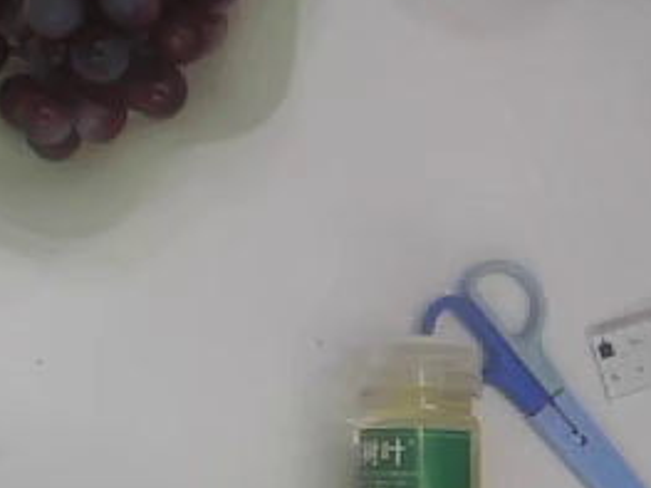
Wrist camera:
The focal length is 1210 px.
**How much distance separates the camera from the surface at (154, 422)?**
42.8 cm

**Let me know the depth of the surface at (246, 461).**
43.4 cm

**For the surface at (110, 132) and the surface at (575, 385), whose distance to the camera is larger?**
The surface at (575, 385)

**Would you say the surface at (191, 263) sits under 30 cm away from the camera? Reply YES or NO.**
NO

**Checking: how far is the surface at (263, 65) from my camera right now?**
40.6 cm

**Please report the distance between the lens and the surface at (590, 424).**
46.3 cm

